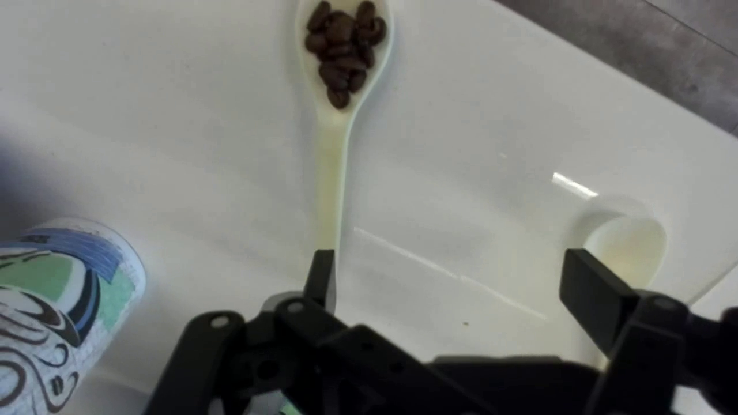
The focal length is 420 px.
Query: Work out how far pixel (x=150, y=377) is from the pale spoon @ (x=331, y=178).
Result: 0.175 m.
Query: Any idea how far pixel (x=145, y=23) is from pixel (x=583, y=262)?
Result: 0.189 m.
Query: i need the depth for pixel (x=474, y=230)
Result: 0.198 m.
Query: Given the pale spoon @ (x=331, y=178) and pixel (x=527, y=34), return the one closer to the camera.
Result: Pixel (x=527, y=34).
Query: the depth at pixel (x=629, y=347)?
Result: 0.091 m.
Query: How far from the camera would you say pixel (x=483, y=95) is?
Result: 0.171 m.
